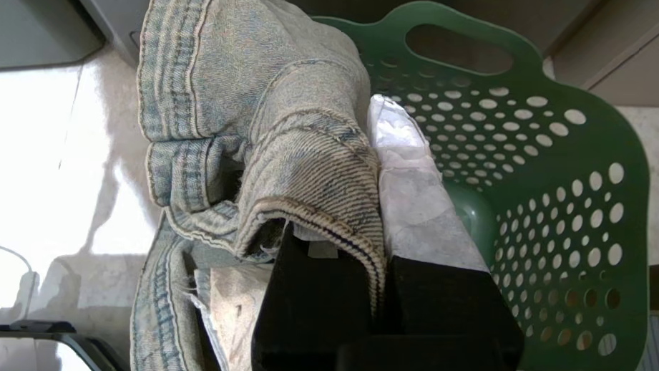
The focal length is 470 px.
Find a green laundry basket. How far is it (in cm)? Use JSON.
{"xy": [547, 172], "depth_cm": 53.2}
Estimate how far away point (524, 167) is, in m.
0.561
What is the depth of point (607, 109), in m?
0.423
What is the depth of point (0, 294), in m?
0.629
